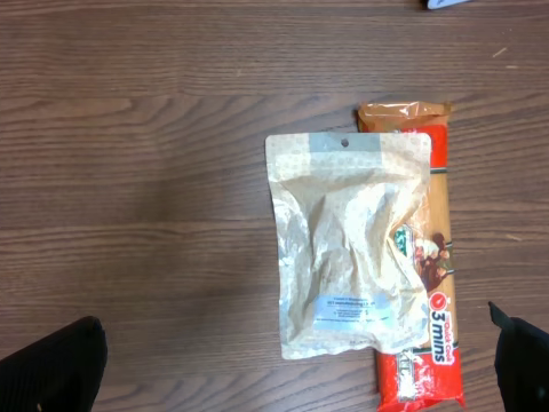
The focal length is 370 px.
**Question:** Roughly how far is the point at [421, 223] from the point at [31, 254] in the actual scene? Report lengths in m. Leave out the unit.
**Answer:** 0.384

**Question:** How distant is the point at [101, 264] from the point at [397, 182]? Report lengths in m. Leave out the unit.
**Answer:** 0.300

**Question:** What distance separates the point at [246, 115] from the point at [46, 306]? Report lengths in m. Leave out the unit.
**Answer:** 0.274

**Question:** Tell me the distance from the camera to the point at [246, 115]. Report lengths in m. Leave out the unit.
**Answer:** 0.381

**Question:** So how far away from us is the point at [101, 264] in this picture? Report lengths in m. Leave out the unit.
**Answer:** 0.377

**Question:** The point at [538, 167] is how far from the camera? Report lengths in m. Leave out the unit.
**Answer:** 0.402

